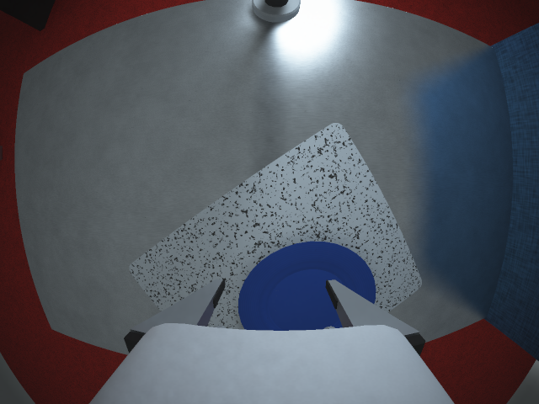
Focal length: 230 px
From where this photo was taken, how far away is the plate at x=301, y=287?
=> 15.6 inches.
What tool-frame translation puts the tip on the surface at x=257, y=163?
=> 1.2 inches left, 3.4 inches up, 9.7 inches forward.
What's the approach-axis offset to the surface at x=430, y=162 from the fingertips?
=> 10.1 inches.
